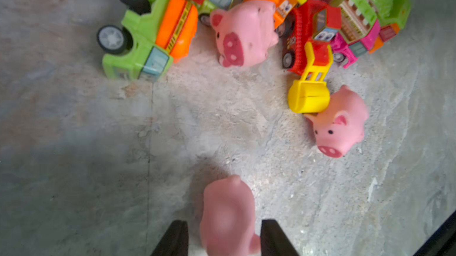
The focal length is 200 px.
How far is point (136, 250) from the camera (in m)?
0.110
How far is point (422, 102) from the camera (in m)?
0.212
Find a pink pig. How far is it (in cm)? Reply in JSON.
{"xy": [338, 123], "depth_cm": 13.1}
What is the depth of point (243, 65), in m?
0.106
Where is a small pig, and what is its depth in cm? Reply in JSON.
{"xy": [230, 240], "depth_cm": 10.2}
